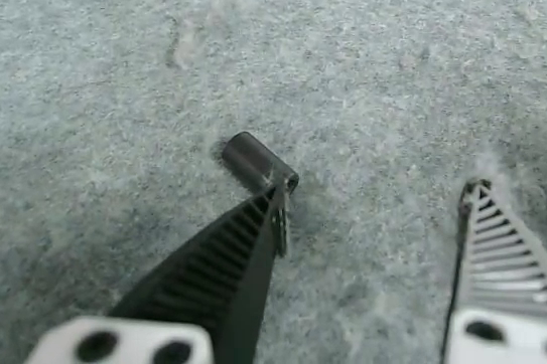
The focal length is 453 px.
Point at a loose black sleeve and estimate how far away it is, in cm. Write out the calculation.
Pixel: (256, 162)
Edge pixels: (244, 183), (271, 152)
Size in pixels = √((271 − 244)² + (183 − 152)²) = 41 px
Real size ≈ 1.9 cm
Distance from the camera = focal length × real size ÷ size in pixels = 453 × 1.9 ÷ 41 = 21.0 cm
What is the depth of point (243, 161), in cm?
20.4
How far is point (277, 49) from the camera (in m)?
0.267
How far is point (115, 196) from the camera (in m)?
0.205
